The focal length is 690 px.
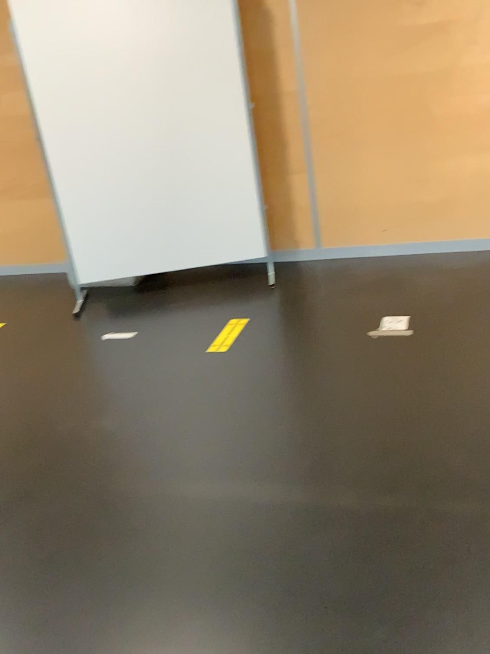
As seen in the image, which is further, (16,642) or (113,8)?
(113,8)

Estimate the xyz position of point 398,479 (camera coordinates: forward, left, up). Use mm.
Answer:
(2303, -499, -496)

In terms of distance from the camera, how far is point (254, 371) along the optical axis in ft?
10.4

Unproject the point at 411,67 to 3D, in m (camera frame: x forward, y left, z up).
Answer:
(3.90, -0.94, 1.47)

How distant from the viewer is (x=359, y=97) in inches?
159

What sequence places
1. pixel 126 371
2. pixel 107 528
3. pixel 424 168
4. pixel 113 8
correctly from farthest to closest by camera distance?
pixel 424 168 > pixel 113 8 > pixel 126 371 > pixel 107 528

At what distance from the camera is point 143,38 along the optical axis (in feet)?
12.4

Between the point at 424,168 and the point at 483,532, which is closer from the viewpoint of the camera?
the point at 483,532

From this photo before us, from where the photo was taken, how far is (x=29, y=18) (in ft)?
12.3

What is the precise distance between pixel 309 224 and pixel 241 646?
3106 mm

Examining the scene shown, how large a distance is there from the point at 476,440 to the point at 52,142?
9.45 ft

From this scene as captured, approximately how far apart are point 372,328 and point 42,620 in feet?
6.66

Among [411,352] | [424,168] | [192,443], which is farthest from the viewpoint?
[424,168]

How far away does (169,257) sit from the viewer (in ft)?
14.1

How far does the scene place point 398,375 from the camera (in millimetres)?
2950

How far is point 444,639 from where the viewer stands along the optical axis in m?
1.71

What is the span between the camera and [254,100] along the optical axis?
4187 millimetres

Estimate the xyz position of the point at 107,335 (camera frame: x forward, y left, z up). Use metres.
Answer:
(3.80, 0.76, -0.05)

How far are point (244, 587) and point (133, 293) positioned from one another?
270 cm

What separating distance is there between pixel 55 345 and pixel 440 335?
2029 millimetres

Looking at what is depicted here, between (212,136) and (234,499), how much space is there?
7.84 ft

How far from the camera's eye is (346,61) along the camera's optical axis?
13.1 ft

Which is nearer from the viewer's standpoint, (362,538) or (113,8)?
(362,538)
